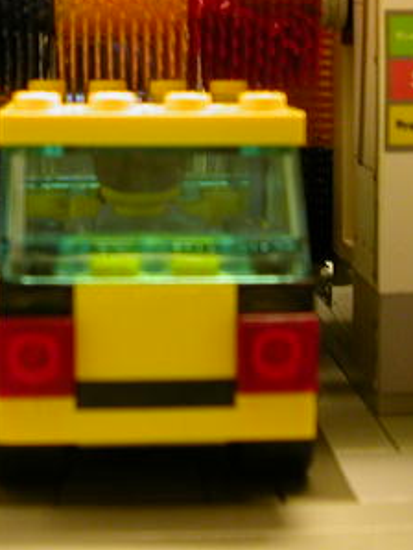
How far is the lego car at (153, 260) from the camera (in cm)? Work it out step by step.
Edge pixels: (153, 87), (153, 448)
Physical size ≈ 4.5 cm
Apparent size = 448 - 87 = 361 px
Focal length ≈ 1260 px
Distance from the camera = focal length × physical size / apparent size = 1260 × 4.5 / 361 = 15.7 cm
